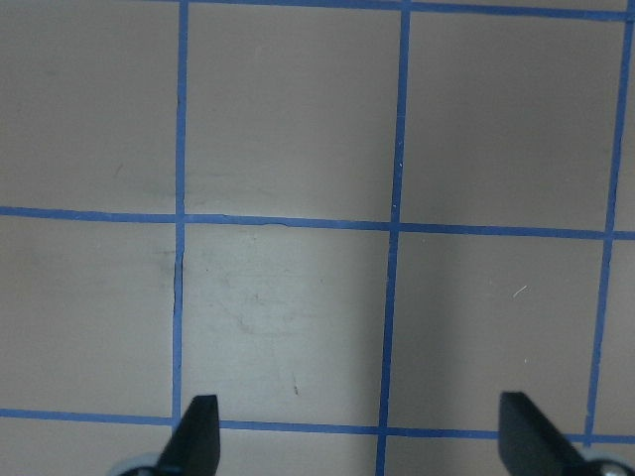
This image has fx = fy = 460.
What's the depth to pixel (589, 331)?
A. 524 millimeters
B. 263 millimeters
A.
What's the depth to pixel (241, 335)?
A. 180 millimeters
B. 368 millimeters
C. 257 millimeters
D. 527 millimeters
D.
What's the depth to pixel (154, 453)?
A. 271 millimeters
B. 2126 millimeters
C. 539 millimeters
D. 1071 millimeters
C.
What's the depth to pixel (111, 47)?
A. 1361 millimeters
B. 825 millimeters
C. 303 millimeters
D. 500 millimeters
D.
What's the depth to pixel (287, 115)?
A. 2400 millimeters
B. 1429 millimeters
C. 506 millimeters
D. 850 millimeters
C.
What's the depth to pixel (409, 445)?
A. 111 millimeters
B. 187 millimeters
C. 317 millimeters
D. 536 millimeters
D.
